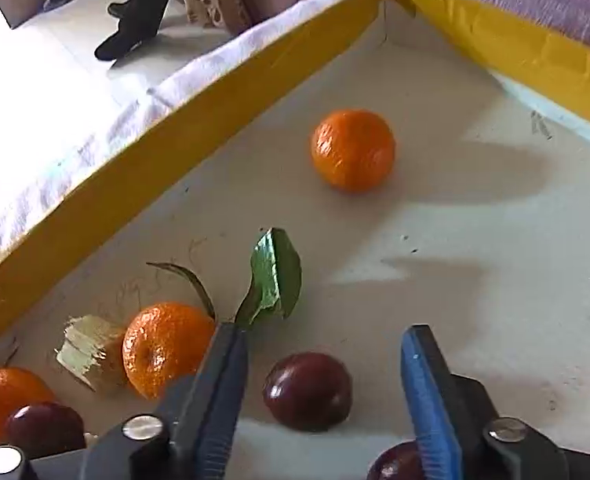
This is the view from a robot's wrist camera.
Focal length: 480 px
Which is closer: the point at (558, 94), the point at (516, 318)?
point at (516, 318)
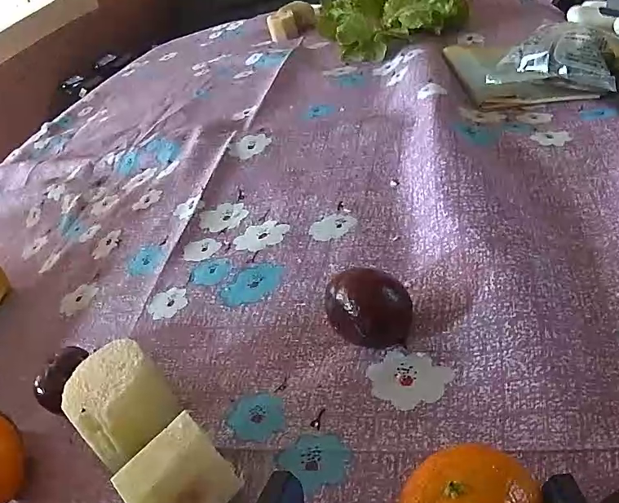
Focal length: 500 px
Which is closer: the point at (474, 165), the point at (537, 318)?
point at (537, 318)
